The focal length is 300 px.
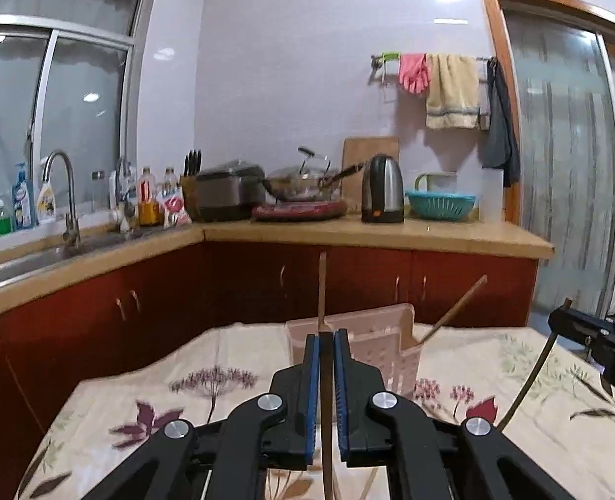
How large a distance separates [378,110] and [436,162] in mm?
355

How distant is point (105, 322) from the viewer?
25.96 inches

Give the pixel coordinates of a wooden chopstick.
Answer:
(327, 477)

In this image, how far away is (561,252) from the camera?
48.02 inches

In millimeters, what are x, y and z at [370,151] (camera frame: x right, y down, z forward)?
(277, -446, 1280)

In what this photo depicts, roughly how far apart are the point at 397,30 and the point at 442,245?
1123 millimetres

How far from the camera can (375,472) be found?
279 mm

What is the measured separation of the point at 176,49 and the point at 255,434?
1996 mm

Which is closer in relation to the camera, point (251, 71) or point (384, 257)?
point (384, 257)

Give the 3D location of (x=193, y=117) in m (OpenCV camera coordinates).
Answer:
(-0.711, -0.823, 1.642)

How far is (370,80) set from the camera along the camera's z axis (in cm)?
123.4

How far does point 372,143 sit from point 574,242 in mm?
1247

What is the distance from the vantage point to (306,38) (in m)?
1.296

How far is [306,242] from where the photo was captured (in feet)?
2.932

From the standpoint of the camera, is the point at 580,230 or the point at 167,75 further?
the point at 167,75

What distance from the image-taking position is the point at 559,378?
37.0 cm

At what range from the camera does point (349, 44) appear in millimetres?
1227

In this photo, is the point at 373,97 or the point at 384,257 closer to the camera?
the point at 384,257
